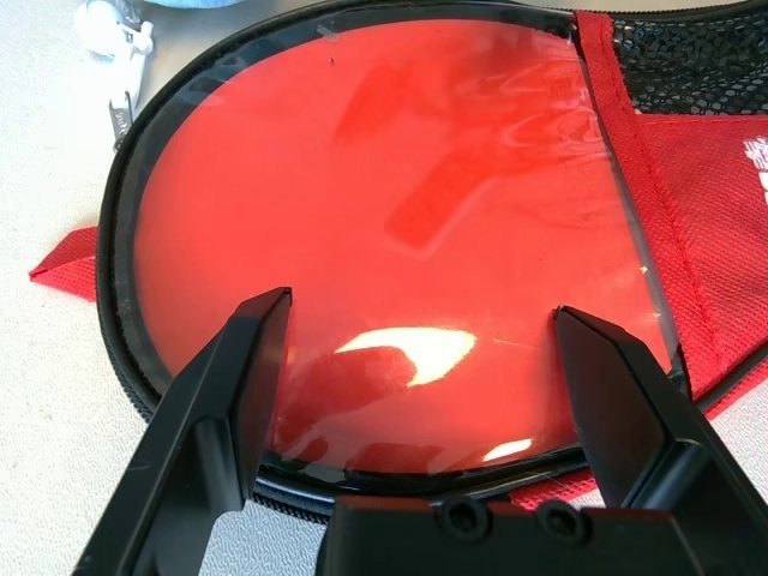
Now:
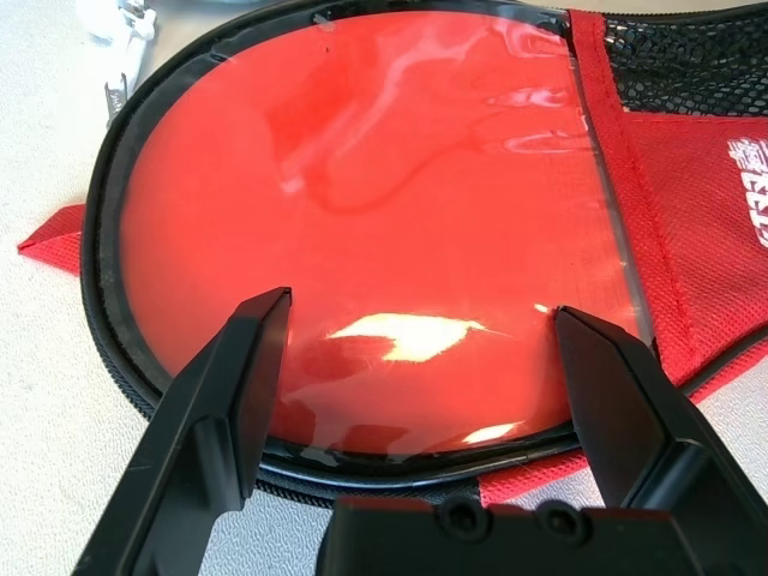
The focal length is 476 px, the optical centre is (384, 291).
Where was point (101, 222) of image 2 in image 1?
[114, 248]
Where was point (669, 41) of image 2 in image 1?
[677, 39]
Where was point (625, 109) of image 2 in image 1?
[637, 112]
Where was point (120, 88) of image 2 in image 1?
[125, 106]
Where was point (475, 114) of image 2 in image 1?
[486, 121]
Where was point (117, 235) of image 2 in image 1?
[131, 260]
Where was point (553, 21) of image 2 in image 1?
[560, 24]
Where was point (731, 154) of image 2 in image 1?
[748, 154]
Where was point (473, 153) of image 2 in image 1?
[486, 161]
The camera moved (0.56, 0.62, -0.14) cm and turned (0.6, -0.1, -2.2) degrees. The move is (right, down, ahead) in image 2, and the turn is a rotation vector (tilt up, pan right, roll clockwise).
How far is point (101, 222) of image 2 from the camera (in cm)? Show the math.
Match in image 1: (114, 248)
Lens distortion: small
Without the rotation = (114, 248) rotated by (-0.6, 0.1, 2.2) degrees = (117, 243)
Parallax in y = 243 − 222 = 21 px
Pixels from centre = 243 − 291 = -48 px
Depth = (focal length × move down − pixels from centre × move ahead) / parallax = (476 × 0.62 − (-48) × (-0.14)) / 21 = (295.12 − 6.72) / 21 = 288.4 / 21 = 13.7 cm
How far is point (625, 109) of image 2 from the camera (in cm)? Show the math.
Match in image 1: (637, 112)
Lens distortion: small
Without the rotation = (637, 112) rotated by (-0.6, 0.1, 2.2) degrees = (644, 127)
Parallax in x = 644 − 625 = 19 px
Pixels from centre = 644 − 384 = 260 px
Depth = (focal length × move right − pixels from centre × move ahead) / parallax = (476 × 0.56 − 260 × (-0.14)) / 19 = (266.56 − (-36.4)) / 19 = 302.96 / 19 = 15.9 cm
